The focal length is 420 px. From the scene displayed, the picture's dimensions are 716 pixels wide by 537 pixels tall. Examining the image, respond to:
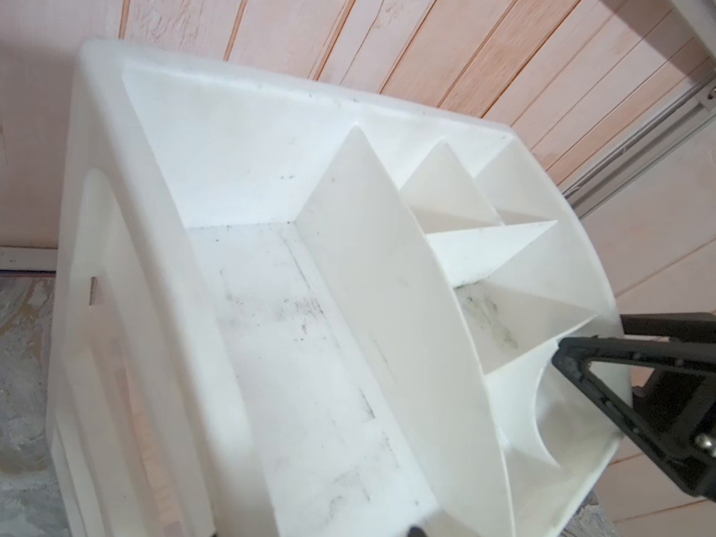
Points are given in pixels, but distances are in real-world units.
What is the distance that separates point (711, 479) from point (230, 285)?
0.231 m

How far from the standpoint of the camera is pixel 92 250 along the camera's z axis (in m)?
0.135

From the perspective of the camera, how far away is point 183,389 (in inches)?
3.45

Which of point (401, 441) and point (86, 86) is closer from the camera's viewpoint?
point (86, 86)

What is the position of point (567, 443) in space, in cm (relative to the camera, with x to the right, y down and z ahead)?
(11.9, 9.5, 24.6)

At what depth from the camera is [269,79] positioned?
164mm

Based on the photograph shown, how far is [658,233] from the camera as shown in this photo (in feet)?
1.966

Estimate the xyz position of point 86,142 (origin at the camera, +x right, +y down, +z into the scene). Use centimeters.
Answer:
(-8.1, -3.5, 12.1)

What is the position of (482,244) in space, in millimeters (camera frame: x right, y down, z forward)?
(68, -11, 245)

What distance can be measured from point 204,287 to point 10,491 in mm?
254

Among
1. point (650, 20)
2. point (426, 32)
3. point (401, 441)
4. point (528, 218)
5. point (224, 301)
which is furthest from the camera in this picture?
point (650, 20)

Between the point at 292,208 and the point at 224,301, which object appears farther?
the point at 292,208

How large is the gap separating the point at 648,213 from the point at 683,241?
0.053 m

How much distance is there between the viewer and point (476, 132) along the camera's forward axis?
0.266 metres

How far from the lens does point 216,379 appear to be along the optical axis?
0.088 meters

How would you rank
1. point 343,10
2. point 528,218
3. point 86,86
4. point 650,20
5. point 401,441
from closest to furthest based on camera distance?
point 86,86
point 401,441
point 528,218
point 343,10
point 650,20

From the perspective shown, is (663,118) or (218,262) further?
(663,118)

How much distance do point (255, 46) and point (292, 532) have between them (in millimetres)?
285

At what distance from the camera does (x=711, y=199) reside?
1.849 feet

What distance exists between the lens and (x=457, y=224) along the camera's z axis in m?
0.256

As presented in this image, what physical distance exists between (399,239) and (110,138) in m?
0.122

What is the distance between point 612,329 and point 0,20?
1.248 feet

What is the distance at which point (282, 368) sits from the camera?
0.198m
